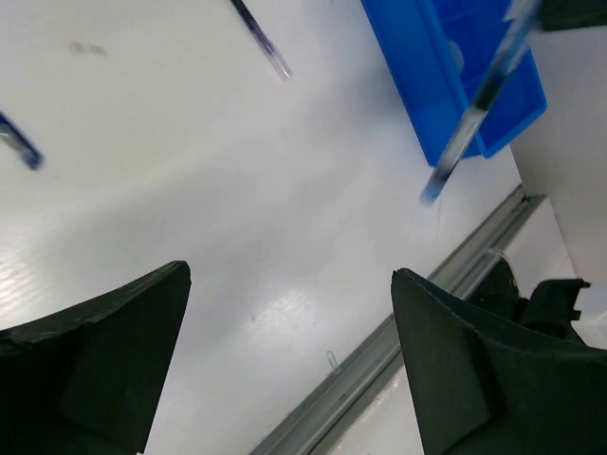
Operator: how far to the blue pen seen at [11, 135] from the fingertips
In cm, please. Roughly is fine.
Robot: 26 centimetres from the fingertips.
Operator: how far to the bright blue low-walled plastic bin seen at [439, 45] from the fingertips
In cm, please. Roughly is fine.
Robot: 39 centimetres from the fingertips.
